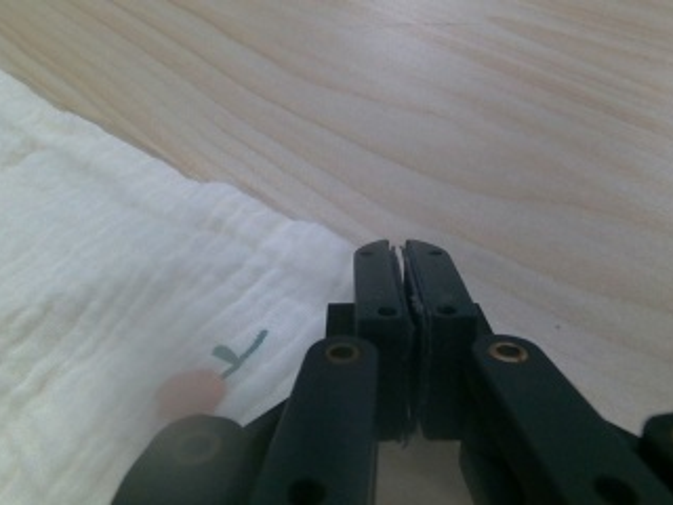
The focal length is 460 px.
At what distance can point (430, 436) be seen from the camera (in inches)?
3.05

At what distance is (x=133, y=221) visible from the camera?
0.117 metres

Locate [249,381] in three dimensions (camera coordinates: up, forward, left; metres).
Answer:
(-0.025, 0.088, 0.017)

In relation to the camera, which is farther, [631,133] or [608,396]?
[631,133]

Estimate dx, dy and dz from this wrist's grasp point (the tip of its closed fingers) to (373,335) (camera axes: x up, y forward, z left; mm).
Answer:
(-5, -37, 8)

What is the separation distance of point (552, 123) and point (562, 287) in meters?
0.051

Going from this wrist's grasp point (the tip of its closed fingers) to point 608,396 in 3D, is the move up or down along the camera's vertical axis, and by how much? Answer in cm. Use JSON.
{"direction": "down", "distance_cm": 2.2}

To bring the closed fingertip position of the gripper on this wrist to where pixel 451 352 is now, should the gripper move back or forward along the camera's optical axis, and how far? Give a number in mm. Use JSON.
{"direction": "back", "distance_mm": 39}

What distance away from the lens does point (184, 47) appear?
0.172m

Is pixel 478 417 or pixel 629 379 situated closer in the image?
pixel 478 417

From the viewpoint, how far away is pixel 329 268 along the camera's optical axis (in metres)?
0.099

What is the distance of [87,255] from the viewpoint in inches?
4.36

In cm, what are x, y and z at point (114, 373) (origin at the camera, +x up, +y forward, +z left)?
(-2.4, 9.3, 4.4)

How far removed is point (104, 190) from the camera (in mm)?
131

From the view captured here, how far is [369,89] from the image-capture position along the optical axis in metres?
0.146

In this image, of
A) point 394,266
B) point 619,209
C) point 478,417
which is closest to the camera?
point 478,417

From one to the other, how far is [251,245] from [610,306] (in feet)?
0.274

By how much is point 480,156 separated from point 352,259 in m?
0.054

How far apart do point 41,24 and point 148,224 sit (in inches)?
5.58

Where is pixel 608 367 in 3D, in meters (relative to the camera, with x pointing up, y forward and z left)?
(-0.025, 0.096, -0.059)

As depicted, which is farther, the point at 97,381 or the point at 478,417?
the point at 97,381

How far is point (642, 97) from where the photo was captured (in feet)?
0.416

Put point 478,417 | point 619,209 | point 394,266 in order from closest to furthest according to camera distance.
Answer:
1. point 478,417
2. point 394,266
3. point 619,209

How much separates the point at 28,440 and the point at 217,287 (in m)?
0.045

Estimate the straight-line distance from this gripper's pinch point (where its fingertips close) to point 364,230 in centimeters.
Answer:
1.9

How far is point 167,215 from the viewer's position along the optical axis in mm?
116
